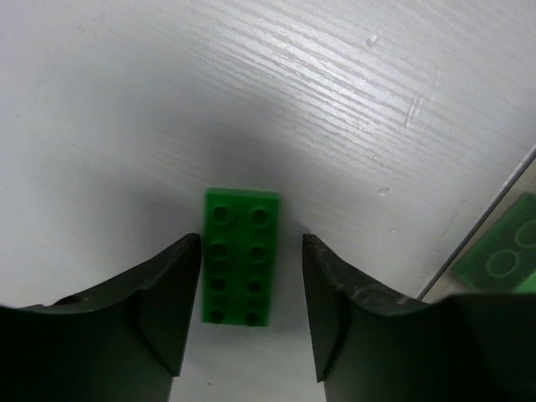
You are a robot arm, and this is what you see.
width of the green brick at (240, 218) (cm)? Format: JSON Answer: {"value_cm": 3.1}
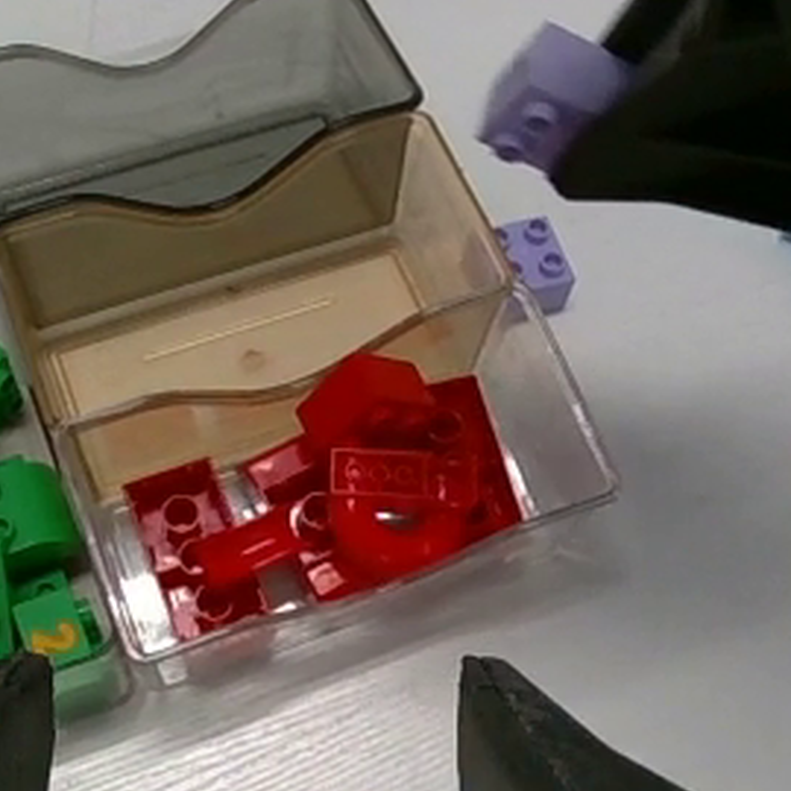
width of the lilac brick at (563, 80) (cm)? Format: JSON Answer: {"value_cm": 2.5}
